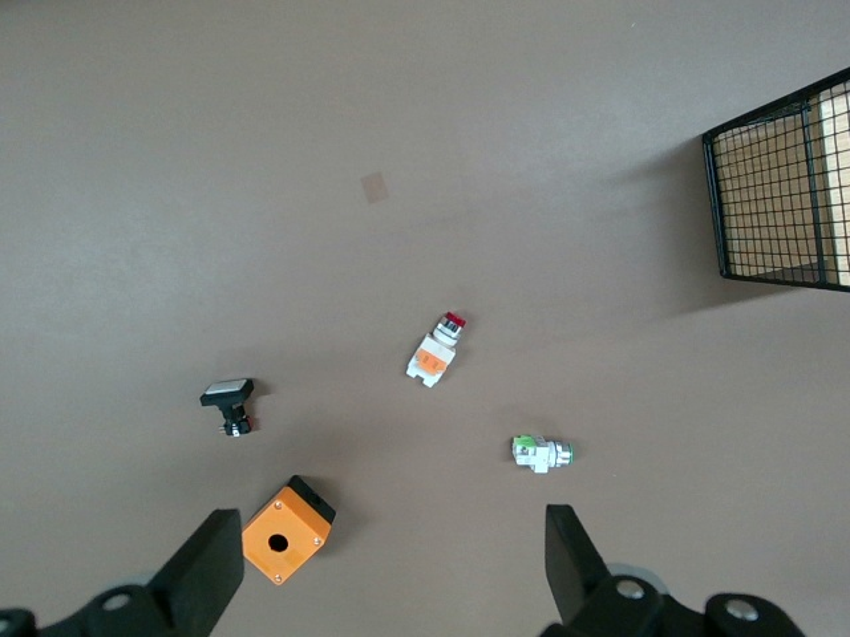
Q1. How far forward of the tool tip is the orange box at (290, 527), along the tool axis in centimetres?
A1. 37.6

Q2. Which direction, left or right, aligns the end effector with the orange box at (290, 527)?
A2. left

